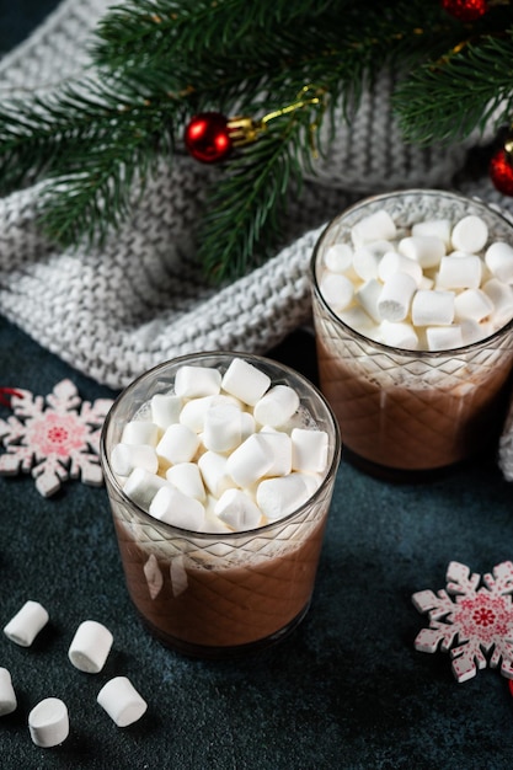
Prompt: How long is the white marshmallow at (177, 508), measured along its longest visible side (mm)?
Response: 18 mm

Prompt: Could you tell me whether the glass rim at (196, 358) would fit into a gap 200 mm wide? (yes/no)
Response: yes

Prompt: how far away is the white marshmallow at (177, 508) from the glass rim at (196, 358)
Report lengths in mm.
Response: 76 mm

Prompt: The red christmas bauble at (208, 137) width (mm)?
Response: 20 mm

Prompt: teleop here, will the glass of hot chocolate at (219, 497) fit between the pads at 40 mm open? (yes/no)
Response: no

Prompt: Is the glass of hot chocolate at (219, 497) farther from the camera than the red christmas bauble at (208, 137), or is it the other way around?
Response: the red christmas bauble

